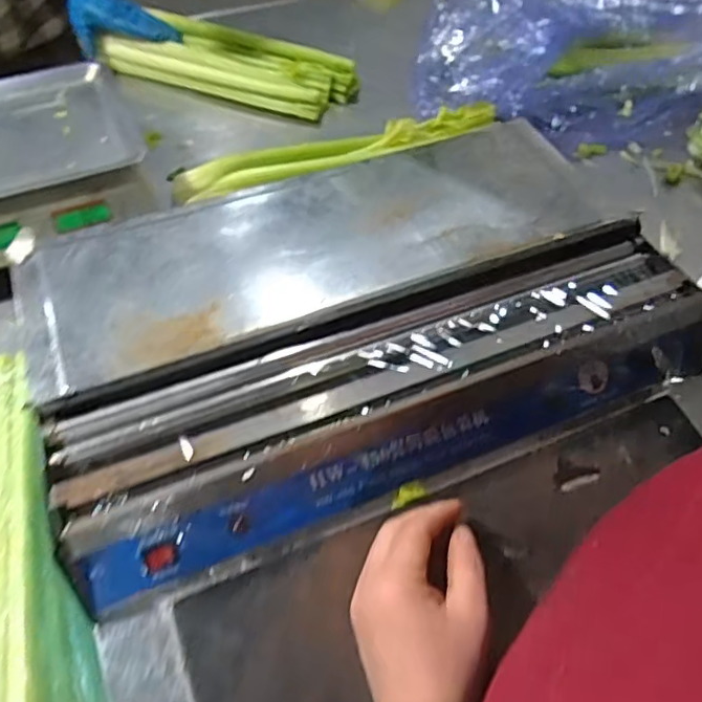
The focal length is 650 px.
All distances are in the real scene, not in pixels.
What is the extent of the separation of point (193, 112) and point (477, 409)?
727mm

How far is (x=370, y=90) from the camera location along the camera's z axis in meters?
1.309

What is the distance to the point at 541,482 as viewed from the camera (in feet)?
1.503

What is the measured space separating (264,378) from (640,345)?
280mm

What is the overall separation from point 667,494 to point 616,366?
226mm

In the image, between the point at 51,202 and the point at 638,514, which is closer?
the point at 638,514

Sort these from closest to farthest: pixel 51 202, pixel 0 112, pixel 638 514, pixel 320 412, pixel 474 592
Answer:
pixel 638 514
pixel 474 592
pixel 320 412
pixel 51 202
pixel 0 112

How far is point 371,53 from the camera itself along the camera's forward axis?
1.208m

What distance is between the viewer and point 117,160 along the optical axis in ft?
2.255

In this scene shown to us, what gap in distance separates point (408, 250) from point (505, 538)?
23.1 cm

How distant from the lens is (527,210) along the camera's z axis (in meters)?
0.556

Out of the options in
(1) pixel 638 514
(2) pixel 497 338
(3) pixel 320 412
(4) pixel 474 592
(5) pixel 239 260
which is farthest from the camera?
(5) pixel 239 260

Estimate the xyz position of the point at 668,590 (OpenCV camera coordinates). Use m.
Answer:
(0.115, 0.086, 0.237)

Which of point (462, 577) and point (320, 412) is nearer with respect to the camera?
point (462, 577)

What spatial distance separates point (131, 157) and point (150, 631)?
1.570 ft

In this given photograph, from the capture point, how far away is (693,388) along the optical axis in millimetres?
524

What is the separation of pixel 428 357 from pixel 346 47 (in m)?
0.963

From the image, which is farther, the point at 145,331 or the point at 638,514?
the point at 145,331

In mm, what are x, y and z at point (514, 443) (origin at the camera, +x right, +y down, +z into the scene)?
(120, 68, 480)

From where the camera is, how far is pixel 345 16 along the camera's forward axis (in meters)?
1.160

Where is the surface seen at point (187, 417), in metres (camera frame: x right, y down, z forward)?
(-0.108, 0.044, 0.437)

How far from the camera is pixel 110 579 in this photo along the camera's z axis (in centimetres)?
41.7

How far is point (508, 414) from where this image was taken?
0.483 m
